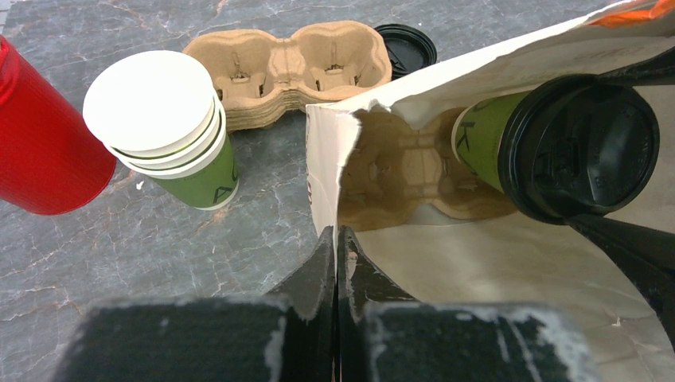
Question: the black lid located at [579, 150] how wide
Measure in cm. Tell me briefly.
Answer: The black lid located at [579, 150] is roughly 7.5cm across.

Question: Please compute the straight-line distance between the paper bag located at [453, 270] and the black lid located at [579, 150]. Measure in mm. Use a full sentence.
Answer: Between the paper bag located at [453, 270] and the black lid located at [579, 150], the distance is 146mm.

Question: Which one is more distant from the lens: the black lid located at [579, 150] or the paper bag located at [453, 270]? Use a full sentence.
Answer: Between the black lid located at [579, 150] and the paper bag located at [453, 270], the one lying at greater depth is the paper bag.

